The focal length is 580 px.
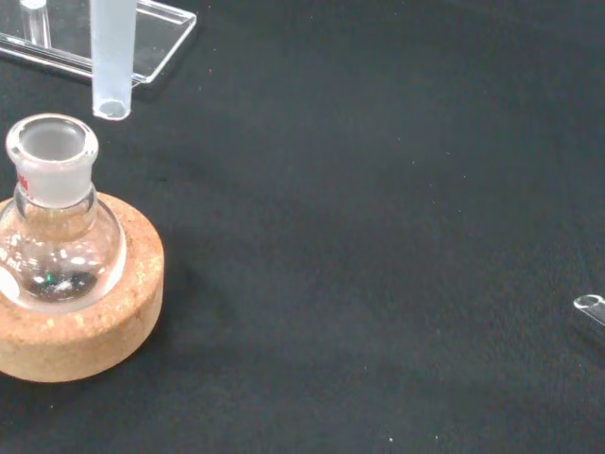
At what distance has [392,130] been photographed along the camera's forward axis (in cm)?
38.6

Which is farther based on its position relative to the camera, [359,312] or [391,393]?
[359,312]

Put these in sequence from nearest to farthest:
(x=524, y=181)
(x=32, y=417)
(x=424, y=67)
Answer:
1. (x=32, y=417)
2. (x=524, y=181)
3. (x=424, y=67)

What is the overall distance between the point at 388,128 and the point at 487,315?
15.0cm

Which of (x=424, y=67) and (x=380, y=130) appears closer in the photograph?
(x=380, y=130)

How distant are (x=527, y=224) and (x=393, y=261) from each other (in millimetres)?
99

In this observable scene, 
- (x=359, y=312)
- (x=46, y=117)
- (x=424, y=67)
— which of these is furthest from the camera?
(x=424, y=67)

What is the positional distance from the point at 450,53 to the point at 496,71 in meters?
0.040

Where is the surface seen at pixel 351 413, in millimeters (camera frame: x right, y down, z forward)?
(19, 77, 240)

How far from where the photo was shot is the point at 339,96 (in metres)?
0.401

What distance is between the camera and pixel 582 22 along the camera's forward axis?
1.930 feet

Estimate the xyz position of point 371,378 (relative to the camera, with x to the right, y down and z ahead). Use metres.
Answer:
(0.029, 0.066, 0.253)

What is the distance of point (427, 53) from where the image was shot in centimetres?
47.2

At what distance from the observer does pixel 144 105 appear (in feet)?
1.142

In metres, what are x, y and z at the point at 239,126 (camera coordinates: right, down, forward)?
(-0.040, -0.062, 0.354)

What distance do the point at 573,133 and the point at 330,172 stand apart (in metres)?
0.208

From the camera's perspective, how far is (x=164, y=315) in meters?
0.252

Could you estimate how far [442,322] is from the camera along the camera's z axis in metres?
0.283

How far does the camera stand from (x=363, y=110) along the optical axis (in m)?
0.396

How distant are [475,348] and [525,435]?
43 mm

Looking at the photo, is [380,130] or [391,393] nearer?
[391,393]

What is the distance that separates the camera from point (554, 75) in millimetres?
492

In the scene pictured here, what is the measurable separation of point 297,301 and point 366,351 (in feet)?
0.129
